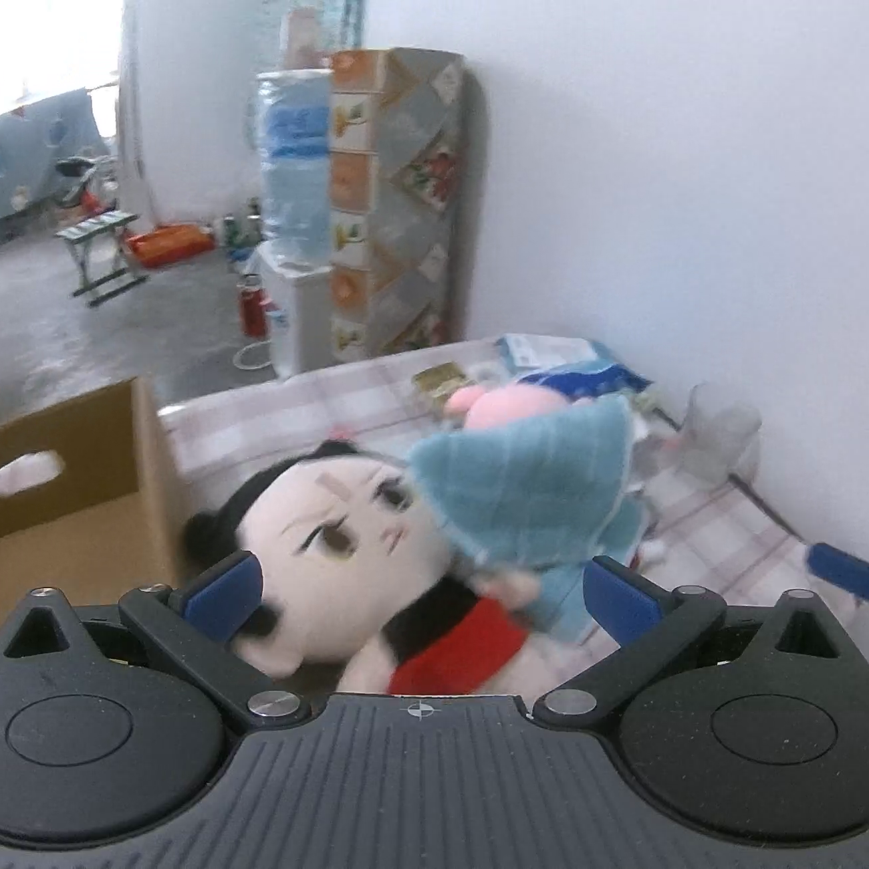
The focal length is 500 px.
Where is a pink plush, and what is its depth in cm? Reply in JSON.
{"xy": [512, 402], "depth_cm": 35.0}
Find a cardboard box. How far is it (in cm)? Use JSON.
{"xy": [396, 101], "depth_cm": 56.4}
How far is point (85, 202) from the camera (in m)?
2.340
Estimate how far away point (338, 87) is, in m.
0.595
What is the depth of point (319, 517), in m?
0.255
